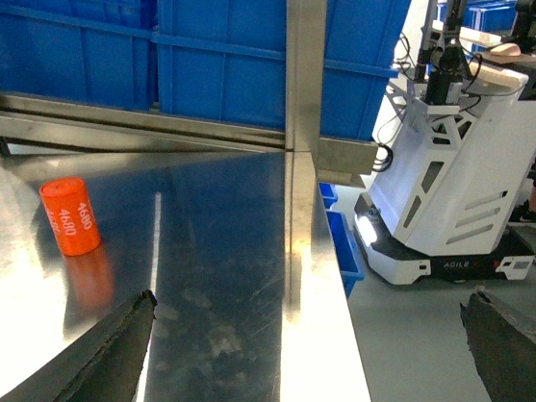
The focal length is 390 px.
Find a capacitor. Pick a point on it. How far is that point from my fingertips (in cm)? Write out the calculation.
Where the fingertips would meet: at (305, 303), depth ≈ 10.1 cm
Capacitor: at (69, 217), depth ≈ 43.4 cm
Ahead = object depth - fingertip depth = 43.4 - 10.1 = 33.3 cm
Right of the fingertips ≈ -23.8 cm
Down from the fingertips ≈ -2.1 cm
Distance = √(ahead² + right² + down²) = √(33.3² + (-23.8)² + (-2.1)²) = 41.0 cm
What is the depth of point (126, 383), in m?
0.088
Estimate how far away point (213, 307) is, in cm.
38.6
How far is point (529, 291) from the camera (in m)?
1.569
